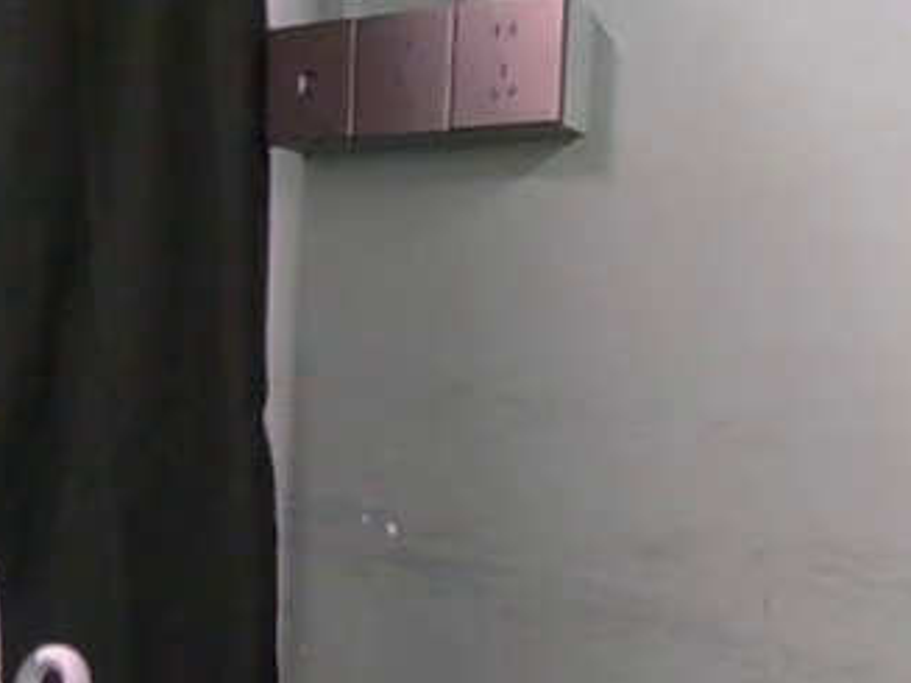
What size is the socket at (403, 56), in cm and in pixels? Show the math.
True span ~ 8.6 cm
Opposite edges: (400, 136), (405, 11)
Apparent span = sqrt((405 - 400)**2 + (136 - 11)**2) = 125 px
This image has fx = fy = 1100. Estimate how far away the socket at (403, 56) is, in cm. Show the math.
Depth = focal length * true span / apparent span = 1100 * 8.6 / 125 = 75.7 cm
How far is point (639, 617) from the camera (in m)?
0.758
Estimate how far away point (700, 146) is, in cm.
71.3
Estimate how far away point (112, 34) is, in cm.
79.9
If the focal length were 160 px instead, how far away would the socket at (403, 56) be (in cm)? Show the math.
Depth = focal length * true span / apparent span = 160 * 8.6 / 125 = 11.0 cm
